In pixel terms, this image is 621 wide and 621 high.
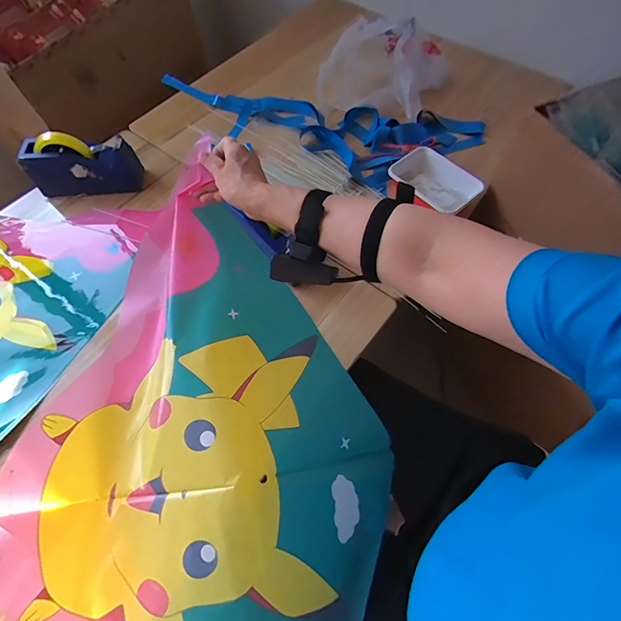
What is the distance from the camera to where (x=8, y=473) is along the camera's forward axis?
1.296 feet

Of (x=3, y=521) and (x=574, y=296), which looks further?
(x=3, y=521)

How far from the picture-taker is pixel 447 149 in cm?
88.7

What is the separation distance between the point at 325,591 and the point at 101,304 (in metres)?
0.581

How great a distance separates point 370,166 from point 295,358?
547 millimetres

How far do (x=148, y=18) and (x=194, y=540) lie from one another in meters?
1.317

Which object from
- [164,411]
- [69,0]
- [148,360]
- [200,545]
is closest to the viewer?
[200,545]

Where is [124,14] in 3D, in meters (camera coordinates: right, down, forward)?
(-0.509, -0.811, 1.025)

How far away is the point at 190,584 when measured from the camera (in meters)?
0.376

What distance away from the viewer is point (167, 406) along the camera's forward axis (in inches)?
16.91

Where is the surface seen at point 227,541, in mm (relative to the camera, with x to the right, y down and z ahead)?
(-84, 233, 378)

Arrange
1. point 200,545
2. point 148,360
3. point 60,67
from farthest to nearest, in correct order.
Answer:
point 60,67
point 148,360
point 200,545

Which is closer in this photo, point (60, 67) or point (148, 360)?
point (148, 360)

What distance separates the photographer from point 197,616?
1.205 ft

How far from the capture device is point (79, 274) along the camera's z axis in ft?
2.354

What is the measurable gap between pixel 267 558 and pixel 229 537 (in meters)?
0.048

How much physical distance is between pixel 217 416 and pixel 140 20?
1.196m

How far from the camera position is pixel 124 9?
40.17 inches

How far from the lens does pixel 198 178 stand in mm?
485

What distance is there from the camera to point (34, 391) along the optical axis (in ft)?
1.954

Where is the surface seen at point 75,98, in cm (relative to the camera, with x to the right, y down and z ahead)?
(-62.6, -56.3, 99.5)

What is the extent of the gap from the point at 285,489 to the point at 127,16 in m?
1.273

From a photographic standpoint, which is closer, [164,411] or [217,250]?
[164,411]
